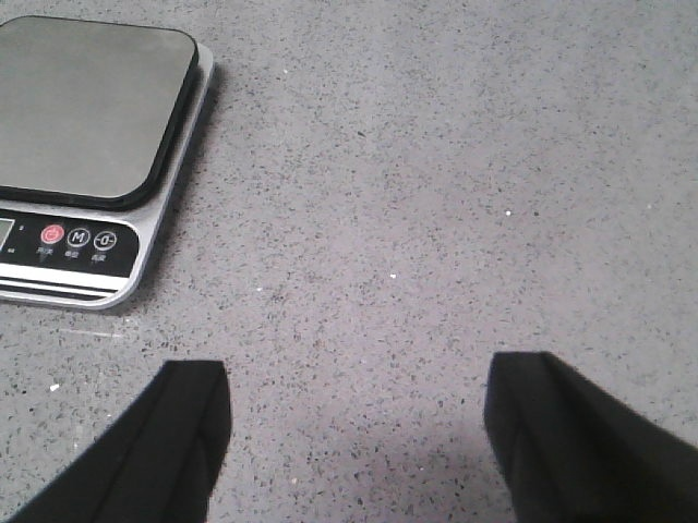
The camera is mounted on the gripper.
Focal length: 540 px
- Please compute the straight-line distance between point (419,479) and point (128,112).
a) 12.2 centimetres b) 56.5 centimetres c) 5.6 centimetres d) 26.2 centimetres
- d
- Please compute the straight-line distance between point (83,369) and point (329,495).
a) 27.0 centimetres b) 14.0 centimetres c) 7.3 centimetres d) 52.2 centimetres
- b
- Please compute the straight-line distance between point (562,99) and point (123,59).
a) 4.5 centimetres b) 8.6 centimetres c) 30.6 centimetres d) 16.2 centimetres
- c
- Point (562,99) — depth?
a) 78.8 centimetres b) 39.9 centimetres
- b
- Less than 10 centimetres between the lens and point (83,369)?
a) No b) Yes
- a
